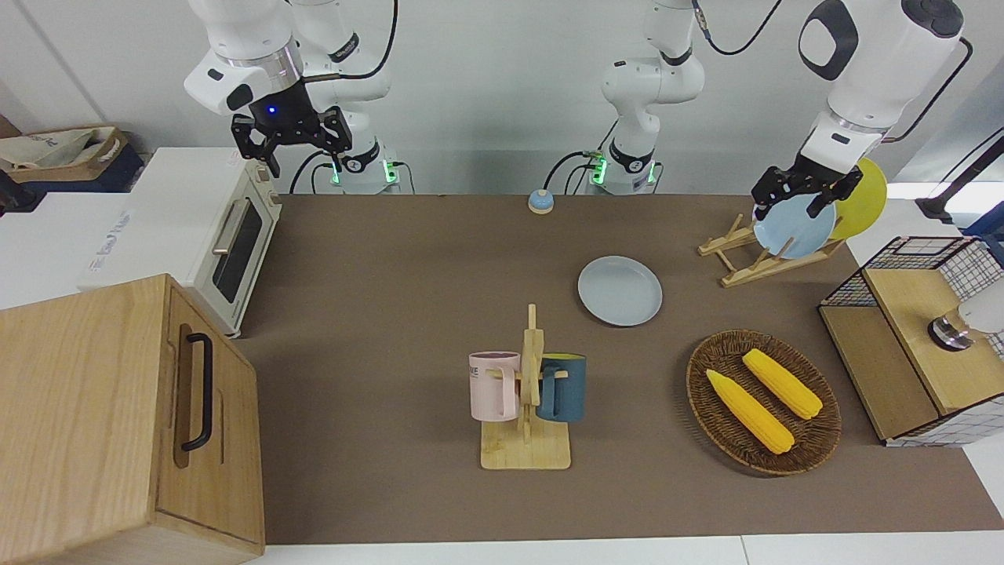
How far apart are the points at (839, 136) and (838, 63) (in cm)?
9.0
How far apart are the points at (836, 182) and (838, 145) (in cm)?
18.0
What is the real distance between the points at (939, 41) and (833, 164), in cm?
15.6
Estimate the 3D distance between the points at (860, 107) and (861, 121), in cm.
1.8
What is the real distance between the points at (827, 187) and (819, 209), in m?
0.07
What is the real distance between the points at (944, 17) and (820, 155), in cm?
17.5
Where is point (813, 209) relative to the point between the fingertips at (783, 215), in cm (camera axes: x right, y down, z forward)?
4.2, -0.8, -1.1
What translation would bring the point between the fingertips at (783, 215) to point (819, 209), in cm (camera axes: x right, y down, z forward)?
4.4, -0.7, -2.4
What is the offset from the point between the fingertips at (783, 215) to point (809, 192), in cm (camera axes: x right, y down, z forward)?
0.5, -2.7, -6.0
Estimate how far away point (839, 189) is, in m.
0.78
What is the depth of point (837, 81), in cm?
62.8
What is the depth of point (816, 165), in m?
0.69
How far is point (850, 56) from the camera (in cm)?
59.8
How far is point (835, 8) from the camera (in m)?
0.60
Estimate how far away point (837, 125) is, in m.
0.63
